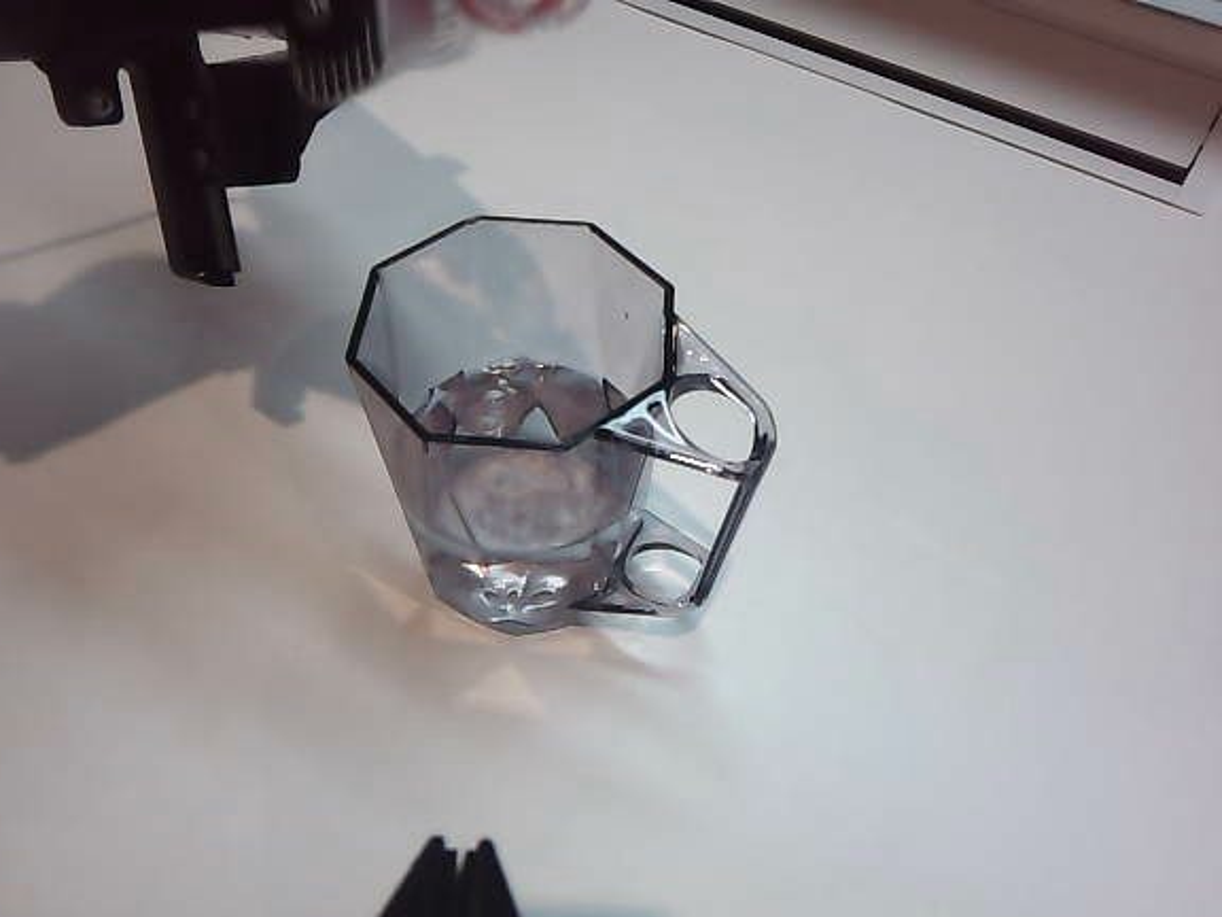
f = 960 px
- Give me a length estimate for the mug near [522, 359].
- 12.3 centimetres
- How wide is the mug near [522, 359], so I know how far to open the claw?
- 8.8 centimetres
